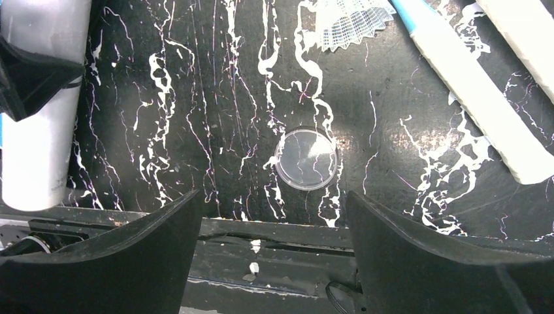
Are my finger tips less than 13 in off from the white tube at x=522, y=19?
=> yes
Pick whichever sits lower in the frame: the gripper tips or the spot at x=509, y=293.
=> the spot at x=509, y=293
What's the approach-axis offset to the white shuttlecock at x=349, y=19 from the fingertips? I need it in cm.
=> 16.5 cm
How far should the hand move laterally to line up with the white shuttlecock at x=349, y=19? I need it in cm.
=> 6.2 cm right
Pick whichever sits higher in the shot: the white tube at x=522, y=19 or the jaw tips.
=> the white tube at x=522, y=19
